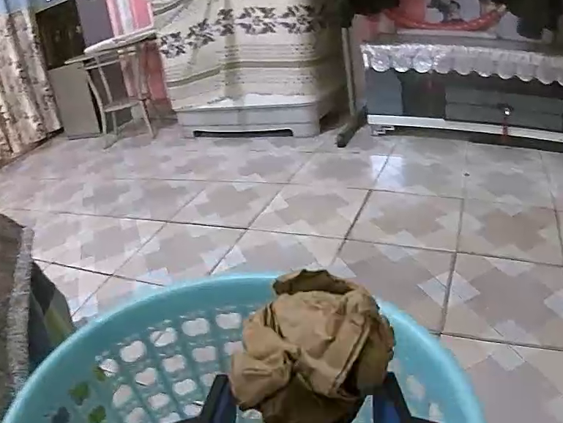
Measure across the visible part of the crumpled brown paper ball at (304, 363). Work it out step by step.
True size ≈ 3.8 cm
Edge pixels: (243, 321), (363, 403)
Size in the image = sqrt((363 - 243)^2 + (403 - 321)^2) = 145 px
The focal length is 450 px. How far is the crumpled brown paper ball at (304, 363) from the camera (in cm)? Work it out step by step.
Depth = focal length * true size / size in the image = 450 * 3.8 / 145 = 11.8 cm
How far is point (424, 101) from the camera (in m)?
1.714
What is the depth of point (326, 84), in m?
1.893
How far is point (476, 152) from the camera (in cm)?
163.5
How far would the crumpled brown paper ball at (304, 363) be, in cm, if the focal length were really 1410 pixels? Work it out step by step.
Depth = focal length * true size / size in the image = 1410 * 3.8 / 145 = 37.0 cm
